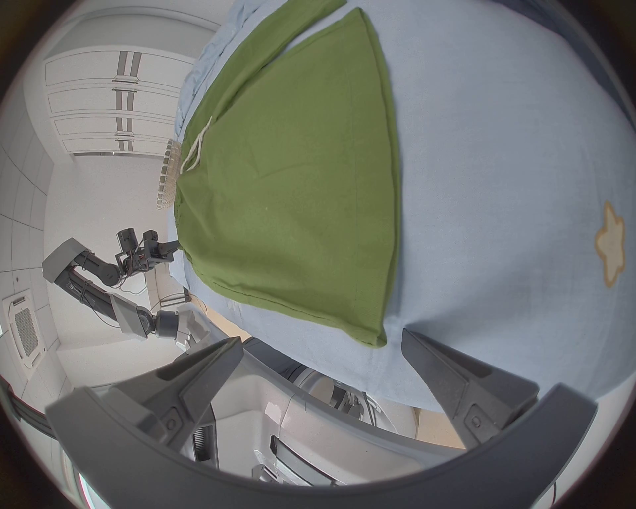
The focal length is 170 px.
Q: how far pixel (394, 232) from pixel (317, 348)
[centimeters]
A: 11 cm
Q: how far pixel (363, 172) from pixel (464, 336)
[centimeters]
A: 10 cm
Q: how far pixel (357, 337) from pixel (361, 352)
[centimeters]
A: 2 cm
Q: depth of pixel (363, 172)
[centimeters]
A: 9 cm
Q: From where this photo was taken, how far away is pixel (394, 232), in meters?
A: 0.08 m
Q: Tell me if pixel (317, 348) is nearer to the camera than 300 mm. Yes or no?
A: yes
